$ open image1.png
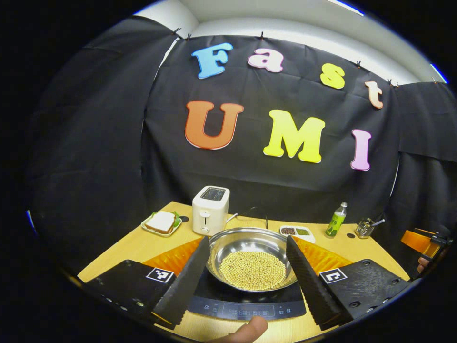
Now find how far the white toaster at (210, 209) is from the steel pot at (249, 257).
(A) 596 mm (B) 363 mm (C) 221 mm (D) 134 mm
(C)
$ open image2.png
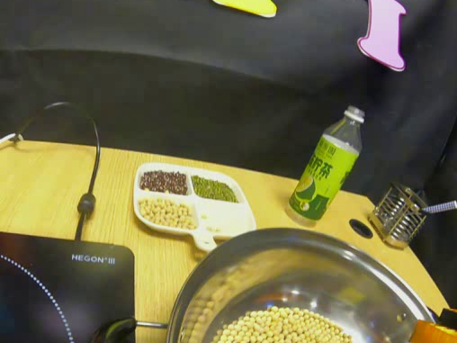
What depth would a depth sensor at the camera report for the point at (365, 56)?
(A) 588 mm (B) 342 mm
(A)
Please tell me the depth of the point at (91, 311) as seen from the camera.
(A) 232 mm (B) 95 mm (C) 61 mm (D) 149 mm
(D)
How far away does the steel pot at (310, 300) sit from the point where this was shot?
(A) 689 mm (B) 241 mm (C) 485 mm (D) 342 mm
(B)
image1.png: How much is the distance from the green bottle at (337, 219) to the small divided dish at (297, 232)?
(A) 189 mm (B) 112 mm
(A)
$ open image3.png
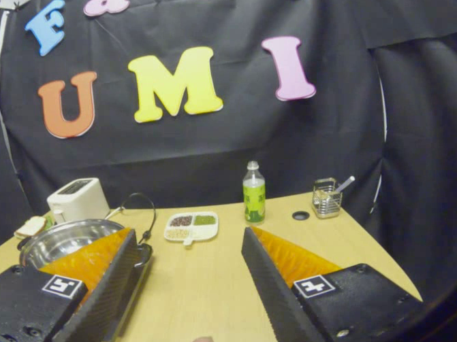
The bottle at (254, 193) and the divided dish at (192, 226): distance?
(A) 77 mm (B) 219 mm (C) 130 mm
(B)
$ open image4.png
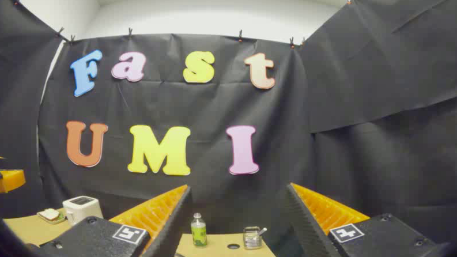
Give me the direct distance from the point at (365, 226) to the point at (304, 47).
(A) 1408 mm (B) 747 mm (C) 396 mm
(A)
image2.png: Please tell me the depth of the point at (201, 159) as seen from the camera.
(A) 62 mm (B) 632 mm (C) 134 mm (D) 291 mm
(B)
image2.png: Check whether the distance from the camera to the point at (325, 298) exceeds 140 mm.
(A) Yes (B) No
(A)
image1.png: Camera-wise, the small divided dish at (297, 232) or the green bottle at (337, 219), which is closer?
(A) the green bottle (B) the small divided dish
(A)
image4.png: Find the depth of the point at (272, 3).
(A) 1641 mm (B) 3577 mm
(A)
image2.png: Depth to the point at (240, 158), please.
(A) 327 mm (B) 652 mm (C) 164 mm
(B)
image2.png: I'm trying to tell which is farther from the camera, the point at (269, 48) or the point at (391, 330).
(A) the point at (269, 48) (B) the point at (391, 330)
(A)
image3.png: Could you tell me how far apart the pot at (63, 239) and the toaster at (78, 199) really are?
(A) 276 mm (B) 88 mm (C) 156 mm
(C)
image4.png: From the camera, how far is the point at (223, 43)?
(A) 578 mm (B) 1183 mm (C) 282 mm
(B)
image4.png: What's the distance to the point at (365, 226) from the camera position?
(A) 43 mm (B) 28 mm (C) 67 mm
(C)
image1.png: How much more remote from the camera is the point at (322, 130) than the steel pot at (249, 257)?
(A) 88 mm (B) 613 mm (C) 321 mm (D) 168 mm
(C)
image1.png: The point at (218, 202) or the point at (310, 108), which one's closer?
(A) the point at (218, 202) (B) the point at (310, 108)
(A)
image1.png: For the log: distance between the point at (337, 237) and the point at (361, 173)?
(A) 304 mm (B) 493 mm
(B)
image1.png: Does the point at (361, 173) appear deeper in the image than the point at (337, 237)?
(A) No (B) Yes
(B)
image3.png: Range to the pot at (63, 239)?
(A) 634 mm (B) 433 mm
(B)
